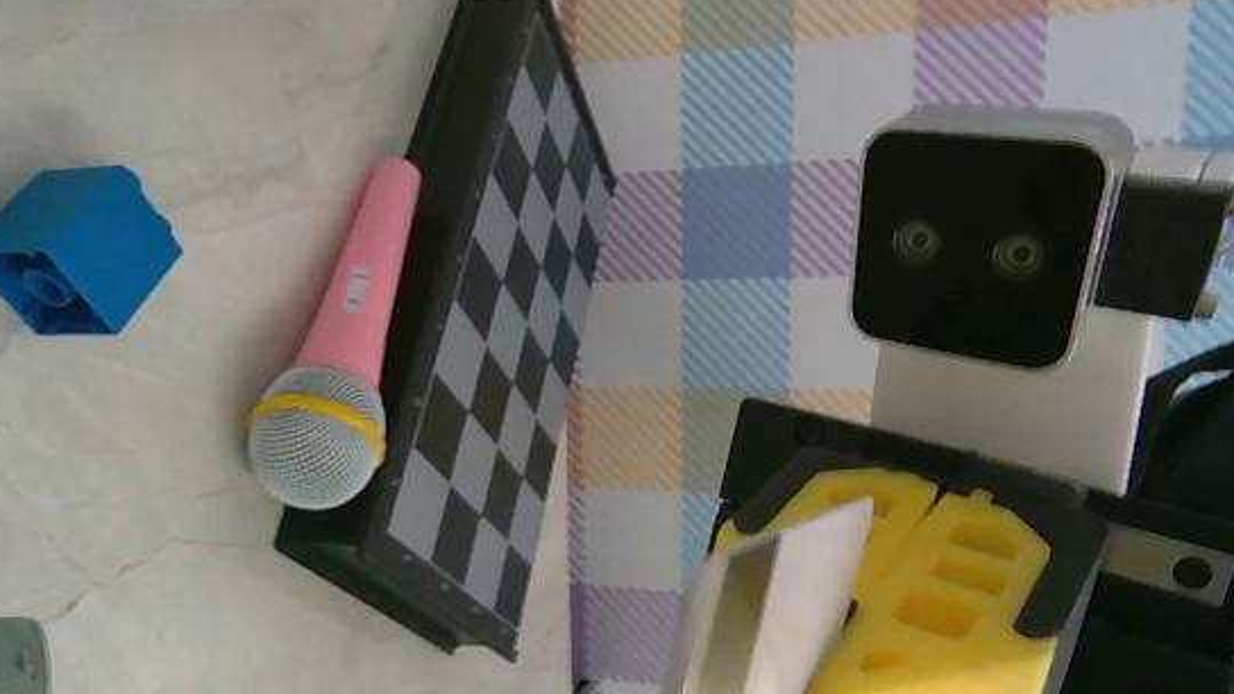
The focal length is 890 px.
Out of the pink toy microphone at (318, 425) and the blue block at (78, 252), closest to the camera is the blue block.
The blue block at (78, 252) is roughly 5 centimetres across.
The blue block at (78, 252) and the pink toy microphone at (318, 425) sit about 11 centimetres from each other.
